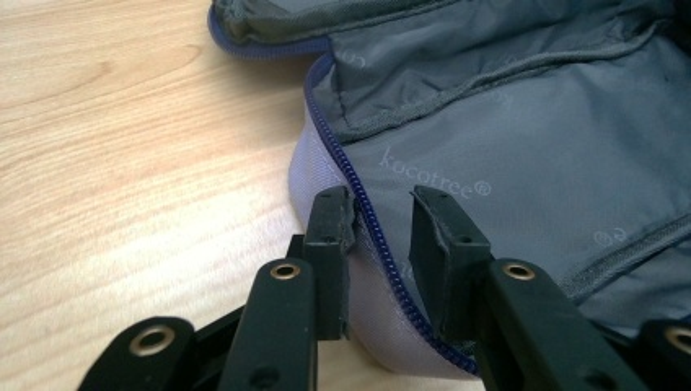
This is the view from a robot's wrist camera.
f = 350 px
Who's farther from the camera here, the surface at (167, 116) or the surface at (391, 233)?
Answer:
The surface at (167, 116).
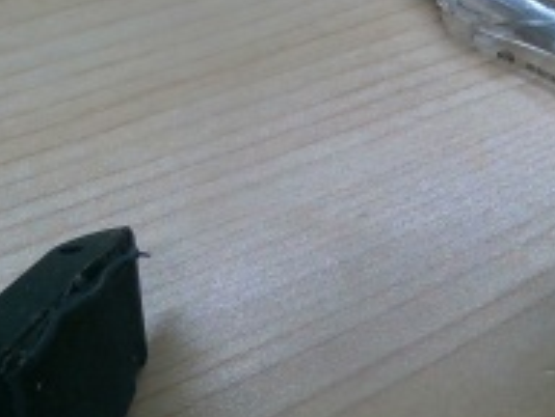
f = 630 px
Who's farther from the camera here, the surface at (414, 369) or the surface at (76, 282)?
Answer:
The surface at (414, 369).
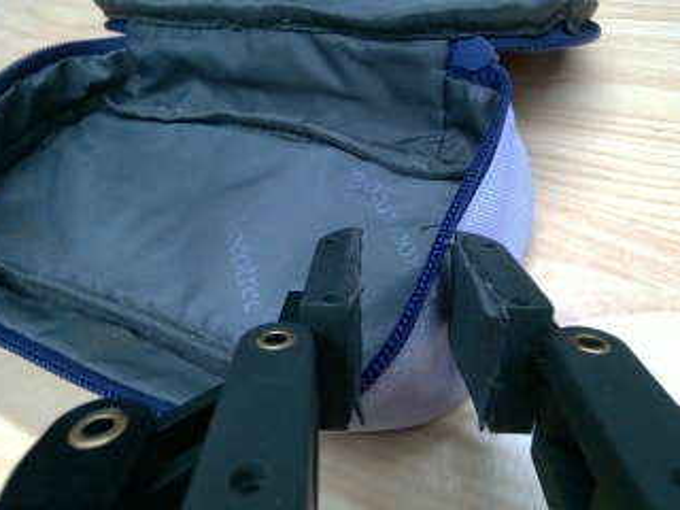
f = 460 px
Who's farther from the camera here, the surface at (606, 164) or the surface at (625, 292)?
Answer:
The surface at (606, 164).
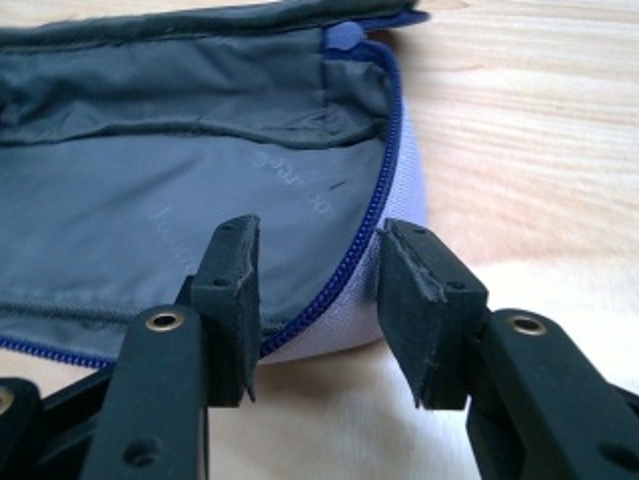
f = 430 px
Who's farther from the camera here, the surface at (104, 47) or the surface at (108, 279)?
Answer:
The surface at (104, 47).
